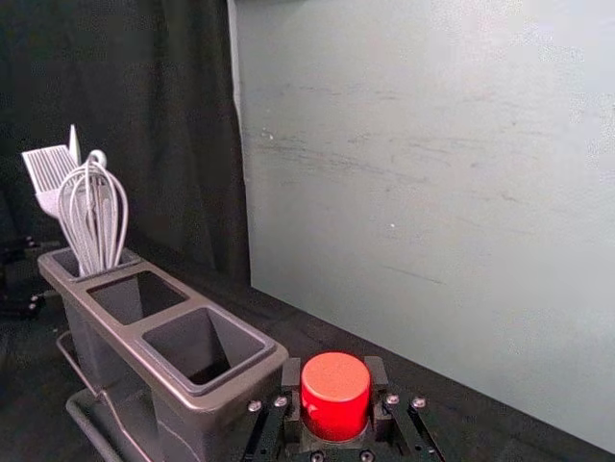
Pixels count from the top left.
How much distance separates the camera from pixel <281, 194>, in millimetres?

922mm

How far from the camera would you say pixel <75, 172> is, in millimetres?

270mm

How far from the camera would you say pixel <228, 252> is, in millimetres?

1008mm

Is pixel <30, 441> more in the foreground than pixel <154, 301>? True or false?

false

